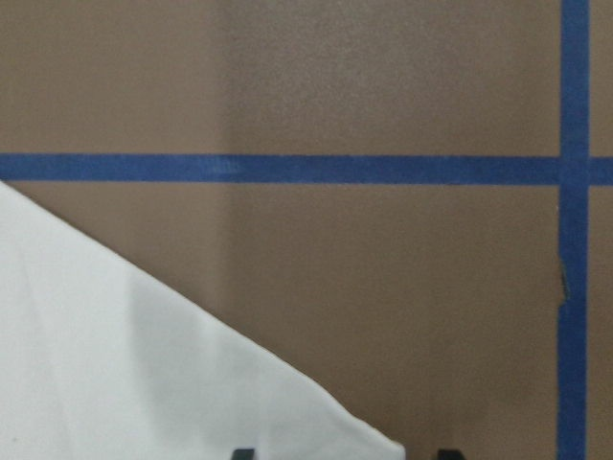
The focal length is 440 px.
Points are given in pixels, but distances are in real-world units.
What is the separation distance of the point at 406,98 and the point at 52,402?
0.536ft

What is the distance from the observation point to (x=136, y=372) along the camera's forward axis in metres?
0.154

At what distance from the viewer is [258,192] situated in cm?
15.5

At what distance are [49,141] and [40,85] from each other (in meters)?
0.021

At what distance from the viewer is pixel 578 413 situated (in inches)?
5.91

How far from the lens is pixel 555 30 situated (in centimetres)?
15.3

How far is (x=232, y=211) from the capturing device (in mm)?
155

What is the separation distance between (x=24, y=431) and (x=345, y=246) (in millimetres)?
130

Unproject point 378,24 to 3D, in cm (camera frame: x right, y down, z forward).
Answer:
(2.5, -7.2, 15.5)

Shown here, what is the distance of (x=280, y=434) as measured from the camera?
0.499 ft

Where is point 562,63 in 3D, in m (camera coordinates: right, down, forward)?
(0.088, -0.057, 0.153)

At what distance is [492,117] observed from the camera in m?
0.153

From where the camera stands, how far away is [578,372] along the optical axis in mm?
150

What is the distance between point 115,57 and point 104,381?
11.5 centimetres

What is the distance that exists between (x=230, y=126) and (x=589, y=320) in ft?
0.461

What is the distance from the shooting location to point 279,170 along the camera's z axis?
15.5 cm

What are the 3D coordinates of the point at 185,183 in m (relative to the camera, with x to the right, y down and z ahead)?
(-0.043, -0.016, 0.156)

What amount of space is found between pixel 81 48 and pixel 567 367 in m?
0.204
